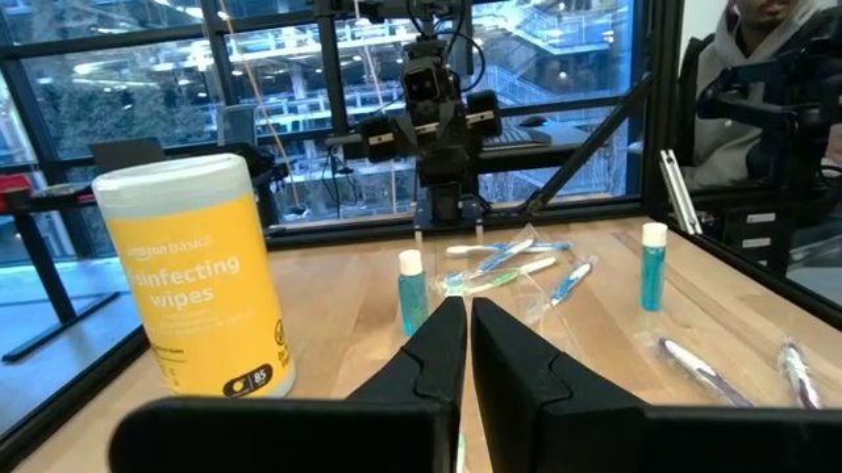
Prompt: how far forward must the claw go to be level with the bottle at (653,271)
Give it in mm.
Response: 314 mm.

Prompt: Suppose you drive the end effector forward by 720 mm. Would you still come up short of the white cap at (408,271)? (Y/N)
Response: N.

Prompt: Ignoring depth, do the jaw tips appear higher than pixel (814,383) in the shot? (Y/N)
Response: Y.

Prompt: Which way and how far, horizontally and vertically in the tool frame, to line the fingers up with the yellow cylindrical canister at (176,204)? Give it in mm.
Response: Left 182 mm, down 21 mm.

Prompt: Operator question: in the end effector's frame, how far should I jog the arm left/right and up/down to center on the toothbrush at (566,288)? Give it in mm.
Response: Right 160 mm, down 175 mm.

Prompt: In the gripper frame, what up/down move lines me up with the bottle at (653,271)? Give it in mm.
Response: Down 128 mm.

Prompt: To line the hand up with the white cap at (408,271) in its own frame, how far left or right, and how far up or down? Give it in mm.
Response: Left 28 mm, down 118 mm.

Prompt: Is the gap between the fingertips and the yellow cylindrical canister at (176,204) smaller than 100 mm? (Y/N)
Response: N.

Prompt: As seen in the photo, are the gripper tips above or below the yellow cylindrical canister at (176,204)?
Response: Below.

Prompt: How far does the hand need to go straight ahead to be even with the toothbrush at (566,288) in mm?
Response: 369 mm.

